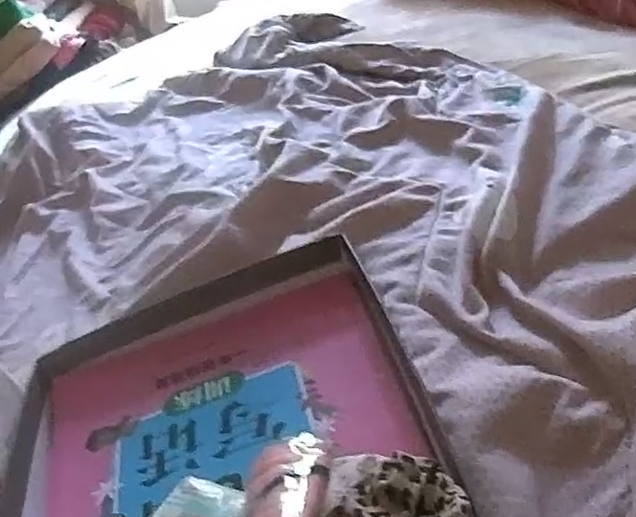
### How far into the scene is point (598, 451), counting from the camera? No need to be exact. Reply in plain English.
The depth of point (598, 451) is 0.22 meters.

### How far into the scene is point (495, 31), counting from the camera? No need to be exact. Reply in plain English.
The depth of point (495, 31) is 0.75 meters.

### How far into the scene is point (74, 143), counting from the camera? No need to be exact. Reply in plain English.
The depth of point (74, 143) is 0.80 meters.

### How far into the scene is point (561, 77), counting from the camera? No need to be exact. Reply in plain English.
The depth of point (561, 77) is 0.57 meters.

### How far into the scene is point (401, 37), counting from the camera? No need to be exact. Reply in plain English.
The depth of point (401, 37) is 0.82 meters.

